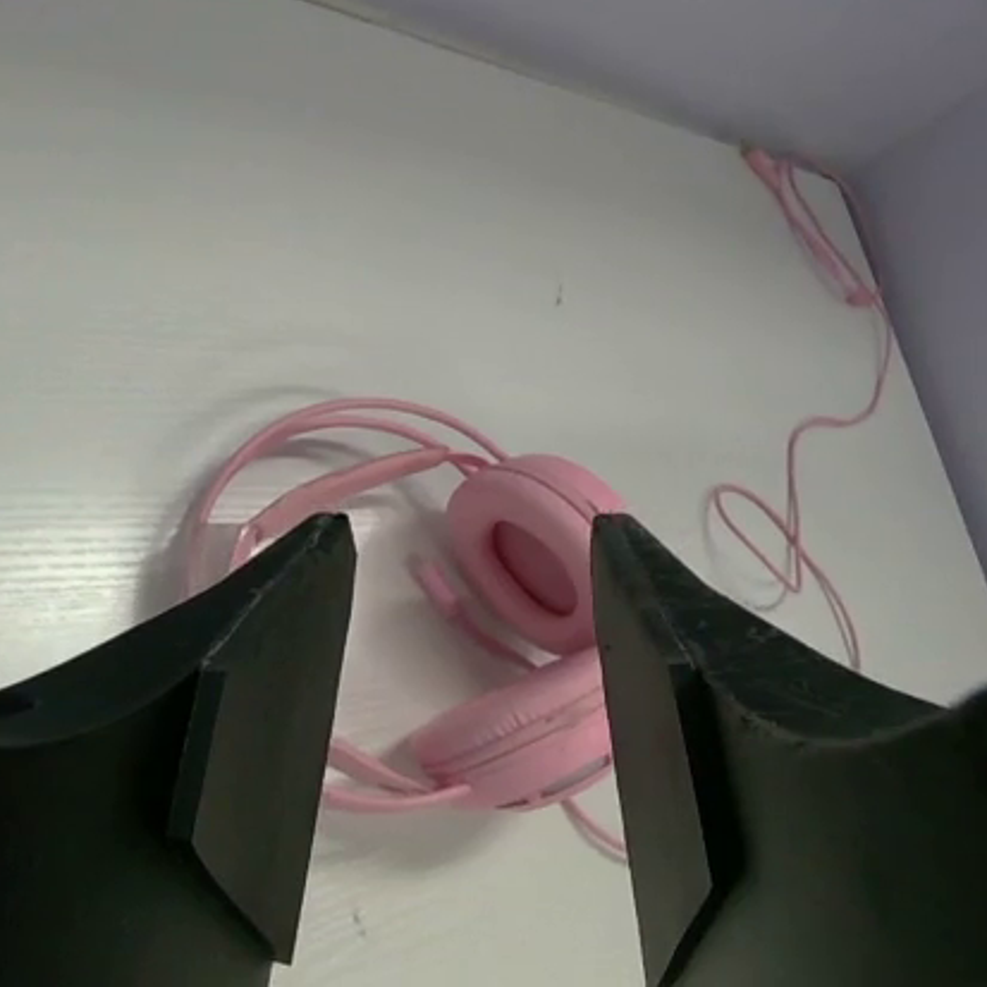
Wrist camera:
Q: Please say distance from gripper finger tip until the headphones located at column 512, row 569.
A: 29.7 cm
